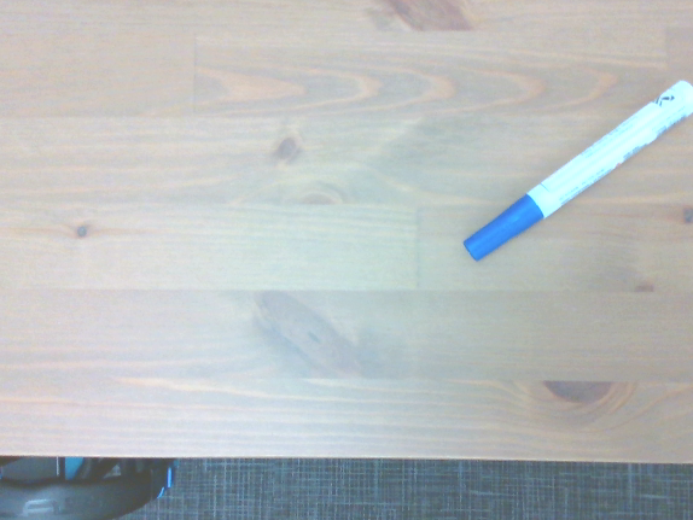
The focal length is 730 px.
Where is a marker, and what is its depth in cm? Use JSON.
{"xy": [677, 103], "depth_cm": 36.6}
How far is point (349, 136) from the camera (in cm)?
38.1
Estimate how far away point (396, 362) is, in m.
0.374
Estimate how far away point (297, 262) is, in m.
0.379
